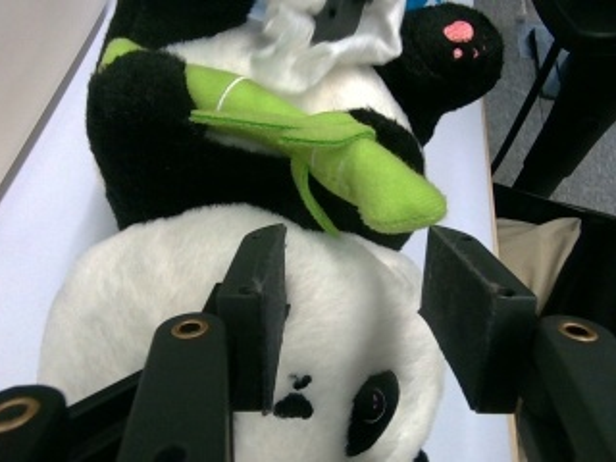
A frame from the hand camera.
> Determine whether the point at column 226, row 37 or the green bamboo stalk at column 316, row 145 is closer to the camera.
the green bamboo stalk at column 316, row 145
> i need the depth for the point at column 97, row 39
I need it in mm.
280 mm
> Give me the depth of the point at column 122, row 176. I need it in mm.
134 mm
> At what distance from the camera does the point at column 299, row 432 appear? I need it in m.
0.103 m
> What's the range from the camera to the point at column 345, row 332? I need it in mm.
108 mm
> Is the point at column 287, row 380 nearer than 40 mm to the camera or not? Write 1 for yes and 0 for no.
0
